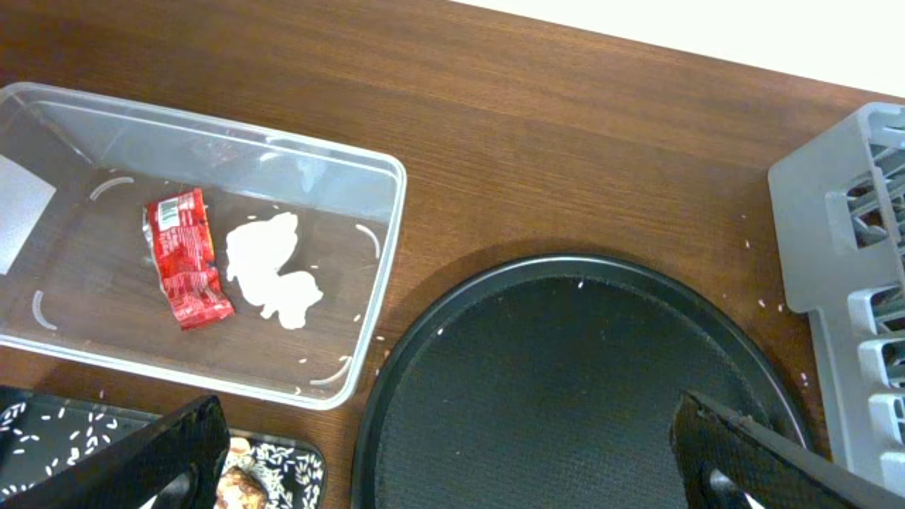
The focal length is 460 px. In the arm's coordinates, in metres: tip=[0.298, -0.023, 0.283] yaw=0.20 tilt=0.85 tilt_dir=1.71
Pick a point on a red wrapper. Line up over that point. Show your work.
Red wrapper: pixel (177, 232)
Spot straight below the gripper: (424, 439)
Offset right in the picture ≈ -0.217 m
Offset up in the picture ≈ 0.160 m
Picture right, in the arm's axes = (cos(yaw), sin(yaw)) = (cos(0.20), sin(0.20)) = (0.980, 0.199)
Picture up, in the arm's axes = (-sin(yaw), cos(yaw)) = (-0.199, 0.980)
Move = offset right · picture right + offset up · picture up = -0.217 · (0.980, 0.199) + 0.160 · (-0.199, 0.980) = (-0.244, 0.114) m
Goal = tip + move = (0.298, -0.023) + (-0.244, 0.114) = (0.054, 0.091) m
Length of the move = √((-0.244)² + 0.114²) = 0.269 m
Lined up to begin with (within 0.02 m)? 0.269 ≥ 0.02, so no
